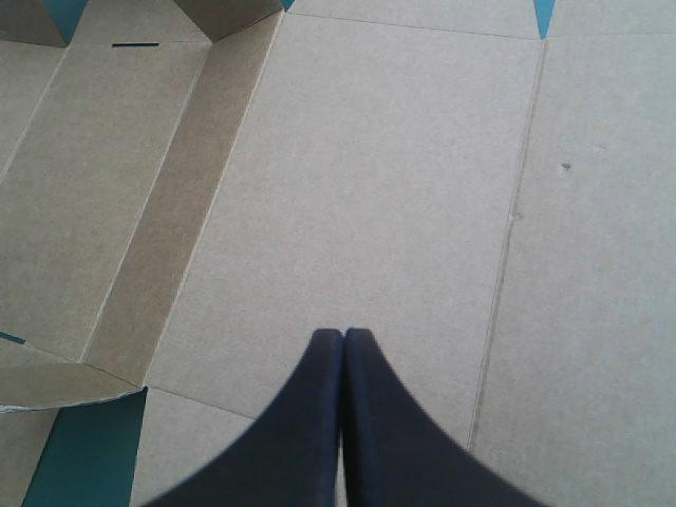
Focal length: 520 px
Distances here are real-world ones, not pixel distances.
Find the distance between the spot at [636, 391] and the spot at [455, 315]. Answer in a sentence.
The real-world distance between the spot at [636, 391] and the spot at [455, 315] is approximately 92 millimeters.
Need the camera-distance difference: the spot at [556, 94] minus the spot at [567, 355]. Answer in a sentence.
Depth-wise, the spot at [556, 94] exceeds the spot at [567, 355] by 58 millimeters.
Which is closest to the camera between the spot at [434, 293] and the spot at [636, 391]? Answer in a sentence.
Between the spot at [636, 391] and the spot at [434, 293], the nearer to the camera turns out to be the spot at [636, 391].
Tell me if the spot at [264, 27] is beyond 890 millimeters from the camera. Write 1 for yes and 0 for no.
0
